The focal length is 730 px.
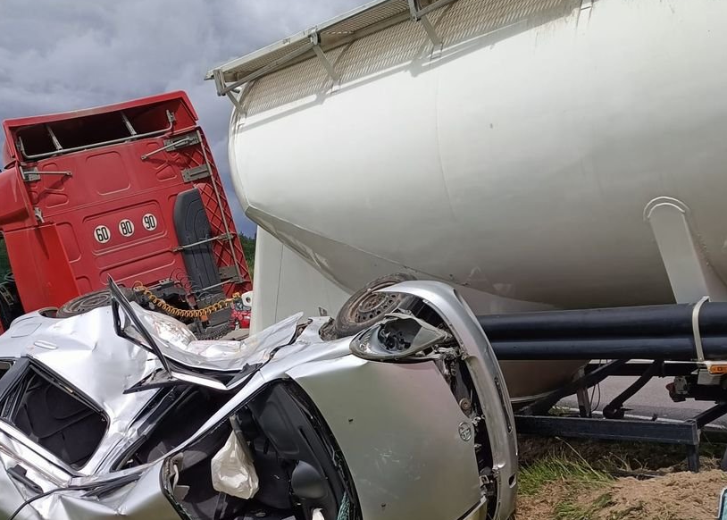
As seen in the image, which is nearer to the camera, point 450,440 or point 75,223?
point 450,440

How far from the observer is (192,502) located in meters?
3.45

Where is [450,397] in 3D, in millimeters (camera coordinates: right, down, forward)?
(360, 568, 3056)

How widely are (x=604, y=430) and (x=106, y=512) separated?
239cm

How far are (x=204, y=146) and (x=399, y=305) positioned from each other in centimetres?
566

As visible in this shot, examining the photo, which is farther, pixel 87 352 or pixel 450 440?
pixel 87 352

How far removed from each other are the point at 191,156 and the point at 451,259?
498 cm

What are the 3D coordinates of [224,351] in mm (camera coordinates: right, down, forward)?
(-752, 495, 3951)

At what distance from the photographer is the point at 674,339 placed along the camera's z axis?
332 cm

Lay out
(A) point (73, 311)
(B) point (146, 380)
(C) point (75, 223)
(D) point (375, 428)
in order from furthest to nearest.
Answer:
(C) point (75, 223), (A) point (73, 311), (B) point (146, 380), (D) point (375, 428)

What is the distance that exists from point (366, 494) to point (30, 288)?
592 cm

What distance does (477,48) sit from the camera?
12.5 ft

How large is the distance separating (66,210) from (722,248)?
621cm

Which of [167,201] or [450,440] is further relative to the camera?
[167,201]

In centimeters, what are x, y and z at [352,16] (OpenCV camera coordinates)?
(-7, -143, 428)

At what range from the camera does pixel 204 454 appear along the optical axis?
11.2 feet

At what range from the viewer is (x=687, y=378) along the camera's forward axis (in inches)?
153

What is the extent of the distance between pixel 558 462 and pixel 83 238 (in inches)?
213

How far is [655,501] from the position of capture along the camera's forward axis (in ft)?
10.4

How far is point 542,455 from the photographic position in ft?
13.9

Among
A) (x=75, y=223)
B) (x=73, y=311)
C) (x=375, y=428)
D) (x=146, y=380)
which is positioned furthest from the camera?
(x=75, y=223)

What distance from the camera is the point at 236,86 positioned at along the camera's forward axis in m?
5.17

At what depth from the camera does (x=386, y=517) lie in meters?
3.01
